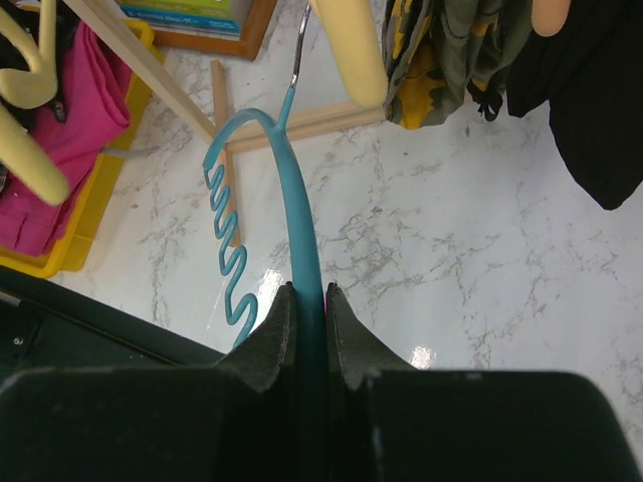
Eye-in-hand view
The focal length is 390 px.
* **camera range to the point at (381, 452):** 32mm.
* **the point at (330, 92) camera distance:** 537mm.
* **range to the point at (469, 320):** 442mm.
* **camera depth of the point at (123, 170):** 569mm.
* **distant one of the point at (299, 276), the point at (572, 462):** The point at (299, 276).
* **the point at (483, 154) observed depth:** 480mm.
